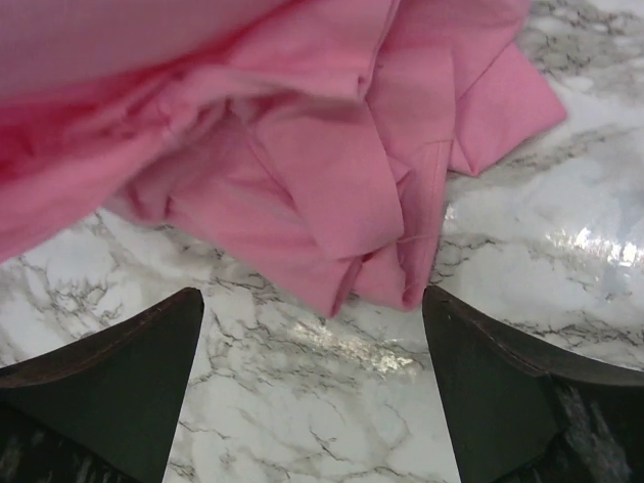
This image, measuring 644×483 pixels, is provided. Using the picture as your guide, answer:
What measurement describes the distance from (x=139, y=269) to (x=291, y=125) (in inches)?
8.24

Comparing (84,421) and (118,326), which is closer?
(84,421)

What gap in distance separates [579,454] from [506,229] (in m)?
0.178

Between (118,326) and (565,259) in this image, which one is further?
(565,259)

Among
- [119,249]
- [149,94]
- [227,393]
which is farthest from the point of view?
[119,249]

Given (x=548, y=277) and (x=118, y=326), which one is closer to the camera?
(x=118, y=326)

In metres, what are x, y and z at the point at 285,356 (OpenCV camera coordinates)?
(-0.026, 0.081, 0.284)

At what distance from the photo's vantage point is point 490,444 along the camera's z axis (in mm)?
88

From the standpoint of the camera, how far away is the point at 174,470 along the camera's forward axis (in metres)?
0.330

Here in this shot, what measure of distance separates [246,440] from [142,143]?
222mm

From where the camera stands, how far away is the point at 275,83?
201mm

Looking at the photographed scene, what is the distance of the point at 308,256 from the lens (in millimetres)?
237

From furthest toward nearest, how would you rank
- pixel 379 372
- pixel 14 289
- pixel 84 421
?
pixel 14 289, pixel 379 372, pixel 84 421

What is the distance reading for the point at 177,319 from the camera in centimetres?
12.5

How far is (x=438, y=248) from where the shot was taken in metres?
0.238

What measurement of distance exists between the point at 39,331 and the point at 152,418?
39.7 cm

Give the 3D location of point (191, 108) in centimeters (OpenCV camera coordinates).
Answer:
(-6.7, -6.8, 20.5)

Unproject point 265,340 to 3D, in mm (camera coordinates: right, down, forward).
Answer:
(-41, 72, 291)

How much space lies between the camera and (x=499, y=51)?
0.216 metres

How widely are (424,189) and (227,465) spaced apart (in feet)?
0.828

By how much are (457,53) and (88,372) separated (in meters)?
0.224

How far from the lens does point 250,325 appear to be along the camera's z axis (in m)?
0.297

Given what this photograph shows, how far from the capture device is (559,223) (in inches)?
8.28
